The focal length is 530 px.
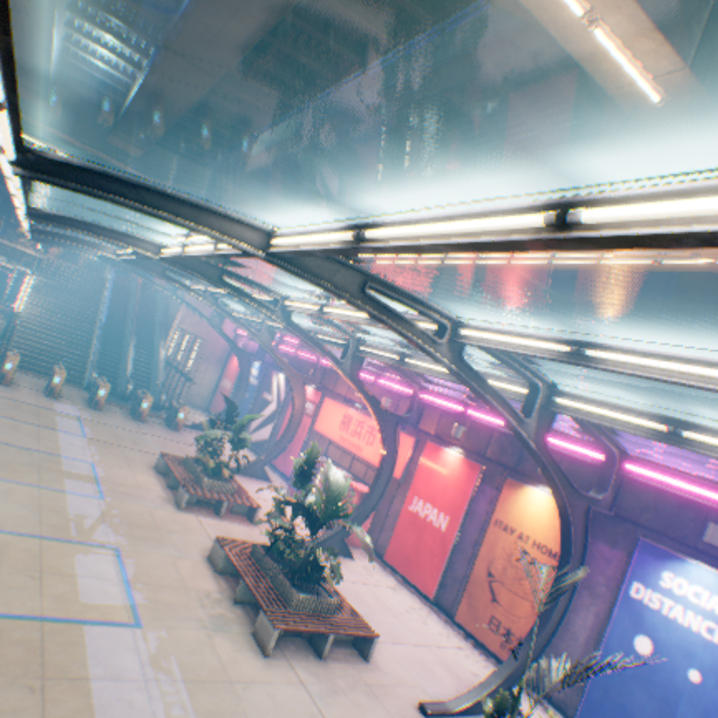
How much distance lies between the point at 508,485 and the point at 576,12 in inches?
447

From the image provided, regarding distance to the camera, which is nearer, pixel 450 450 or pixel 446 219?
pixel 446 219

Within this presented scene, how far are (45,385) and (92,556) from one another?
17.3 meters

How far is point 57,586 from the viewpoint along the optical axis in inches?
376

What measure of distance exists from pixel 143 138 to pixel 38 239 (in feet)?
28.0

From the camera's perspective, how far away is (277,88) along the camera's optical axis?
21.4 m

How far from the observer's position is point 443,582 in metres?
16.2

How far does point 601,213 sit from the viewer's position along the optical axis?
306 cm

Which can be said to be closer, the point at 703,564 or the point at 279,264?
the point at 279,264

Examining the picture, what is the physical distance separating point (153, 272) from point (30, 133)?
1863 cm

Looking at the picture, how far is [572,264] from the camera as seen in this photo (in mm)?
24095

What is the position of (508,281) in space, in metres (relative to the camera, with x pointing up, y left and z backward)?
(8.77, -16.53, -60.76)

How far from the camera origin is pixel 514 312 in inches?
1802

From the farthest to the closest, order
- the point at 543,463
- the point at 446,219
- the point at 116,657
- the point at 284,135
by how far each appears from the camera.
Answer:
the point at 284,135 > the point at 543,463 > the point at 116,657 > the point at 446,219

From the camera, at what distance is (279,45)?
17625mm

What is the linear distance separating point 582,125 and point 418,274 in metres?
41.7

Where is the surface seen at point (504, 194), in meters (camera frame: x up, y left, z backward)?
(5.97, -5.23, -19.66)

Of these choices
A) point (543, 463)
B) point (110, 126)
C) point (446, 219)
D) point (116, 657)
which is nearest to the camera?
point (446, 219)

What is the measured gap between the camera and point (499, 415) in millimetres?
10207

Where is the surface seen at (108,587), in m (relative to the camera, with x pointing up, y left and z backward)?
(-4.52, 4.97, -10.19)

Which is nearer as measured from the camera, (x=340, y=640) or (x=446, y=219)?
(x=446, y=219)

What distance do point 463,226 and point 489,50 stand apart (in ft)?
48.8

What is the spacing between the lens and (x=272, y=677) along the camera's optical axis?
9537mm
